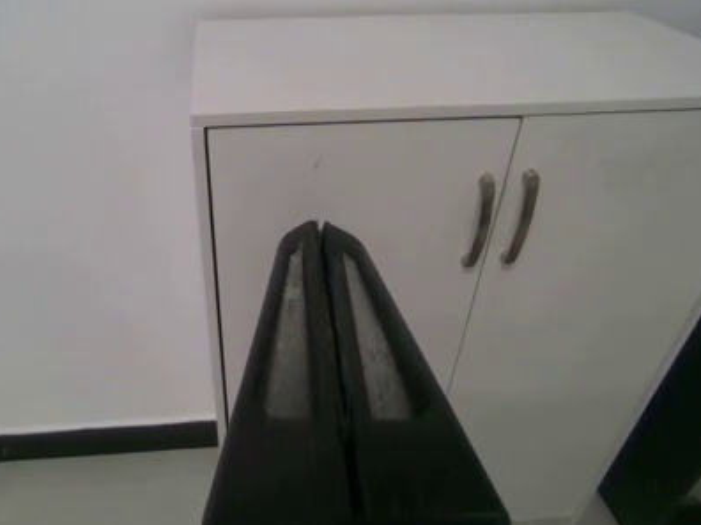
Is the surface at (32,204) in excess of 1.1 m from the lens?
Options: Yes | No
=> No
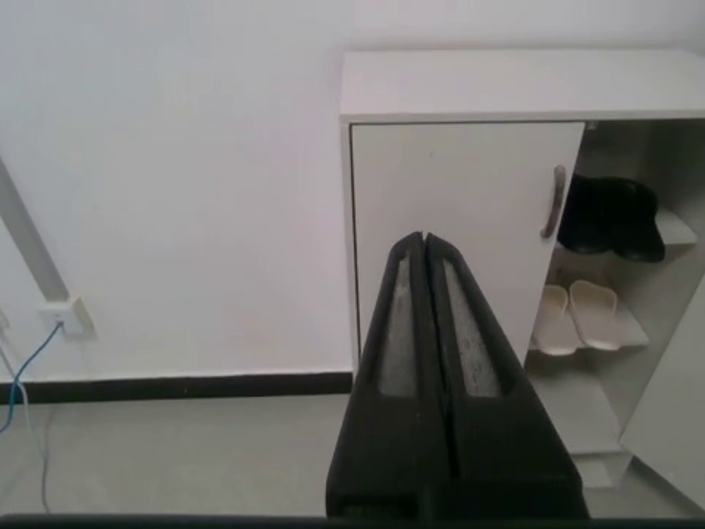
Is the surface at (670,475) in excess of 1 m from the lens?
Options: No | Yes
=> No
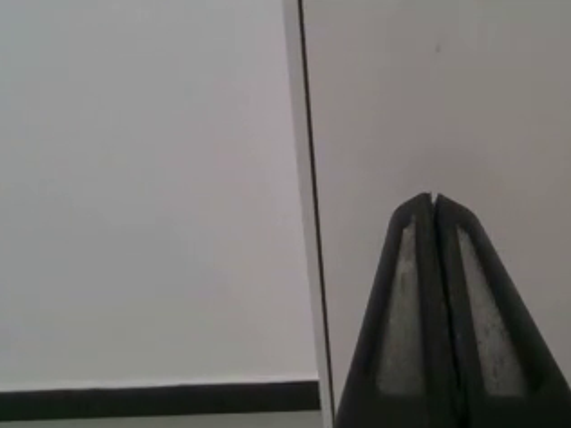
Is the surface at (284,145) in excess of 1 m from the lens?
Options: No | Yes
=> No
